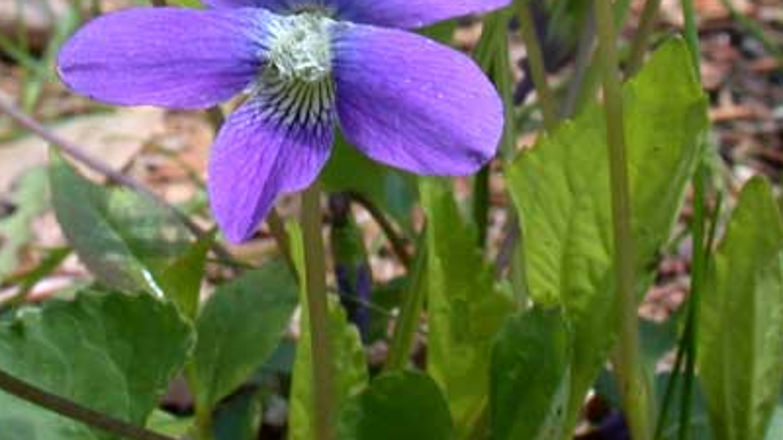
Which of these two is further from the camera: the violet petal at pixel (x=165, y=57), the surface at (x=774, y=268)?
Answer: The surface at (x=774, y=268)
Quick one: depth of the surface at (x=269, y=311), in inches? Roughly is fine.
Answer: 8 inches
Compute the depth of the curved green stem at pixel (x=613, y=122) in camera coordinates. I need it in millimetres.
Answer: 182 millimetres
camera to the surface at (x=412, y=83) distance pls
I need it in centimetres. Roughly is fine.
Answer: 17 centimetres
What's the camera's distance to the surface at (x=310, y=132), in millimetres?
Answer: 173 millimetres
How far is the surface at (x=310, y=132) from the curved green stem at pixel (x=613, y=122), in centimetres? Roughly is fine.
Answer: 2 centimetres
